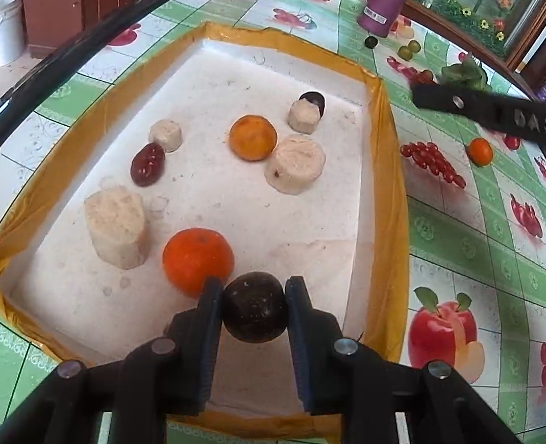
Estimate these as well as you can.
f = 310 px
Q: Need to know how much deeper the spot at pixel (225, 62) is than the spot at pixel (214, 294). A rough figure will do.
A: 17 centimetres
Q: What's the distance to the spot at pixel (249, 44) from the camera position? A rough figure will do.
A: 27 centimetres
Q: For the log: distance between the spot at pixel (488, 400) and the spot at pixel (515, 221)? A rough figure will do.
A: 24 centimetres
Q: How far away from the viewer does the spot at pixel (515, 221) sit? A rough figure will do.
A: 31 centimetres
Q: Could you tell me how far apart the spot at pixel (225, 62) and the spot at pixel (499, 225) really are? A rough figure will do.
A: 35 centimetres
